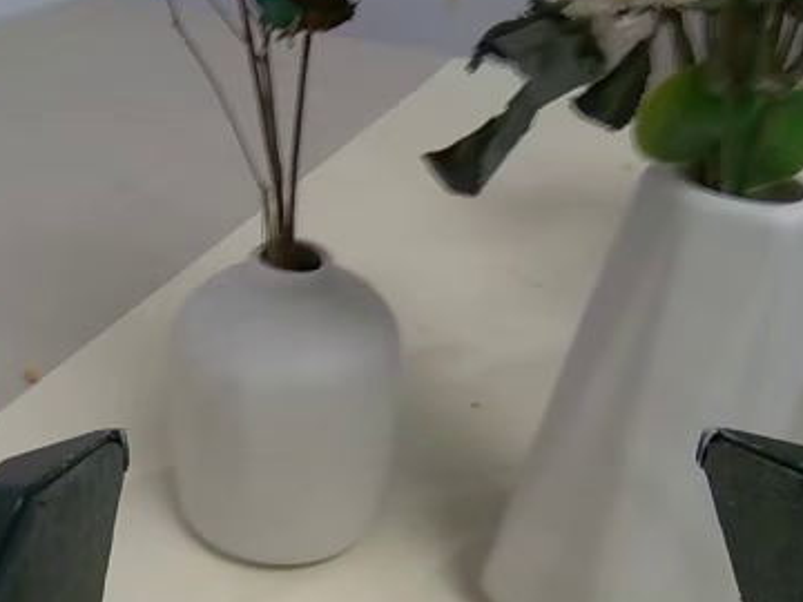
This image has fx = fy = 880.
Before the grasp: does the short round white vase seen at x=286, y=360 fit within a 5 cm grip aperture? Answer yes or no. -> No
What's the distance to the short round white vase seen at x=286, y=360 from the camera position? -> Approx. 9.7 in
